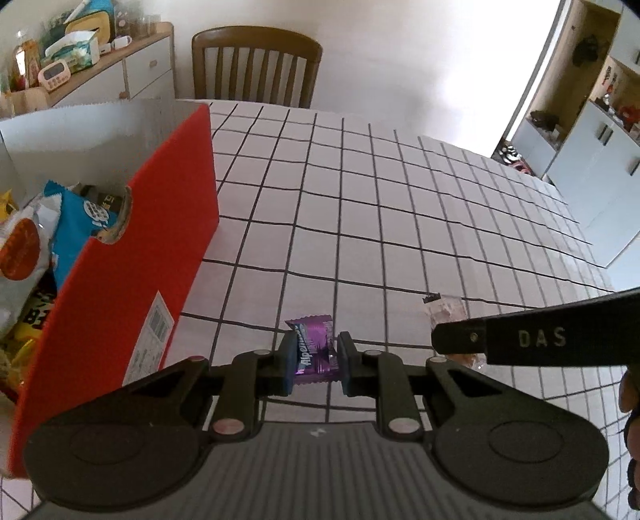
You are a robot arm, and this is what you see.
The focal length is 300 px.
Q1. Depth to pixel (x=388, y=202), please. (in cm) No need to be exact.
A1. about 28 cm

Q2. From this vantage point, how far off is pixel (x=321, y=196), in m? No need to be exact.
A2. about 0.27 m

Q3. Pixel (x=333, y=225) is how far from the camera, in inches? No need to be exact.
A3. about 10 in

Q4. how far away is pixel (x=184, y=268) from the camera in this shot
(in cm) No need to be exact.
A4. about 18 cm

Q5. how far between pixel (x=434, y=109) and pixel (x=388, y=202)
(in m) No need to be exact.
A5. about 0.86 m

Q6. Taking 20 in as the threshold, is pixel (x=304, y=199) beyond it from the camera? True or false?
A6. false

